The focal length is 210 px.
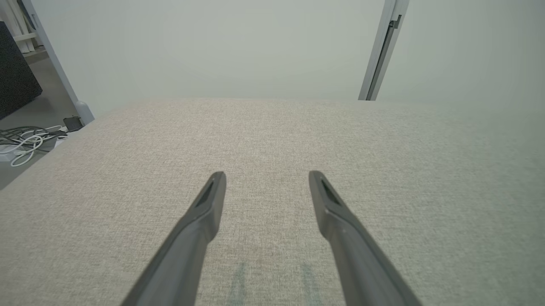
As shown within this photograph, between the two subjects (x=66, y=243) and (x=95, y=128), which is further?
(x=95, y=128)

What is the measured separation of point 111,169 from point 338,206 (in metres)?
0.264

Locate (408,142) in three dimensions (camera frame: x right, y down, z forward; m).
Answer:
(0.185, -0.027, 0.280)

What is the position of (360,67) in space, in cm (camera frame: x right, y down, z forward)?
(27.3, -29.6, 64.6)

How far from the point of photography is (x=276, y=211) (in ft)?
0.625

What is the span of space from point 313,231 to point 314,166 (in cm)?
8.3

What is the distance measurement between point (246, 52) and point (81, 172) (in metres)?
0.526

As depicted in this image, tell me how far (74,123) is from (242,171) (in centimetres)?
120.0

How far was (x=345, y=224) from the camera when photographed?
0.240 feet

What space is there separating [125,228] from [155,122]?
206mm

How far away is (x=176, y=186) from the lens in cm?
21.4

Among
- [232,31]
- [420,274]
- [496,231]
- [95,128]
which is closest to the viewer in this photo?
[420,274]

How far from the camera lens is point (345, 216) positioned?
0.250 feet

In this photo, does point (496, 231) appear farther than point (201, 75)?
No

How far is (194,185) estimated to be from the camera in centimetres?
21.5

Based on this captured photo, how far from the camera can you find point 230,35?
0.586 m

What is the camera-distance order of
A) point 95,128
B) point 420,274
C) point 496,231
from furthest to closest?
point 95,128 > point 496,231 > point 420,274

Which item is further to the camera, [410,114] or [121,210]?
[410,114]

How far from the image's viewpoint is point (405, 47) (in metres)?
0.614

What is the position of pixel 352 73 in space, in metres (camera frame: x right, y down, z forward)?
(0.253, -0.279, 0.656)

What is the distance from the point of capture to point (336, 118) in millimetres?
336

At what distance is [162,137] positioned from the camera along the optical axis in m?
0.291

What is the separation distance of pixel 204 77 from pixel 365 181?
2.002 ft
